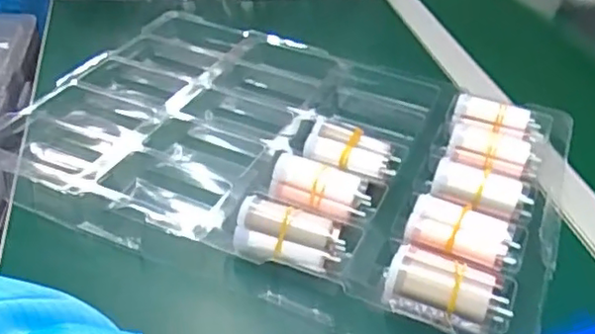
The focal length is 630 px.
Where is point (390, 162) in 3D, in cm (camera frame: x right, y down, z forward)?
(7.1, -0.3, 48.2)

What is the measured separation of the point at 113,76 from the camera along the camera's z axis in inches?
23.78

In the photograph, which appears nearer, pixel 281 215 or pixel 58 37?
pixel 281 215

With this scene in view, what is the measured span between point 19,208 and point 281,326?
0.680 feet

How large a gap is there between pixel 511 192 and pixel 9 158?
0.369 m

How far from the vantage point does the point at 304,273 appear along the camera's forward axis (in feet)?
1.353

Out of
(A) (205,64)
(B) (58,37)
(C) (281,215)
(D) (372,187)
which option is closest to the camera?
(C) (281,215)

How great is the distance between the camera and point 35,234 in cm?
44.0

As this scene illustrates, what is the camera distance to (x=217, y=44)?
0.678 m

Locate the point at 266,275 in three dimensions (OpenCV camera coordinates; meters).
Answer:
(-0.020, 0.072, 0.417)

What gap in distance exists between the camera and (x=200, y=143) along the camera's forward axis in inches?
21.55

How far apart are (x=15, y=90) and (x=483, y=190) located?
20.61 inches

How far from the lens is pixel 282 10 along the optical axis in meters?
0.819

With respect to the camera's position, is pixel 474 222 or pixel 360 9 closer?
pixel 474 222

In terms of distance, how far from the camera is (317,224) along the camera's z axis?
40.9cm

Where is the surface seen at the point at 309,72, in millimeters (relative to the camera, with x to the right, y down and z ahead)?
(12, -92, 619)

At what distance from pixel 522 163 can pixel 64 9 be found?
1.827 ft

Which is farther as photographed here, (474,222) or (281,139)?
(281,139)

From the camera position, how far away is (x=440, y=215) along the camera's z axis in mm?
419

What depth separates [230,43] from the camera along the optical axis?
2.213 ft

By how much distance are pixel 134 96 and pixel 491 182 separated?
329 millimetres

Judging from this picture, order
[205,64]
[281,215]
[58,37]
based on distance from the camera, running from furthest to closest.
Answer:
1. [58,37]
2. [205,64]
3. [281,215]

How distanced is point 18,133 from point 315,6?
0.435 m
